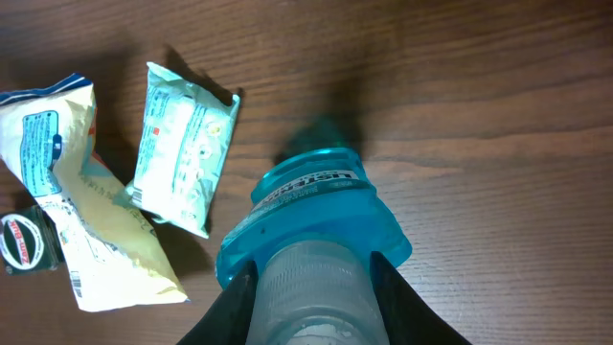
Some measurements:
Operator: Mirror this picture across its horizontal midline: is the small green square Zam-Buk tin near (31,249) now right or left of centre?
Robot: left
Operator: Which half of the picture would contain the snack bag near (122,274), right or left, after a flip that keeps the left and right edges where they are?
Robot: left
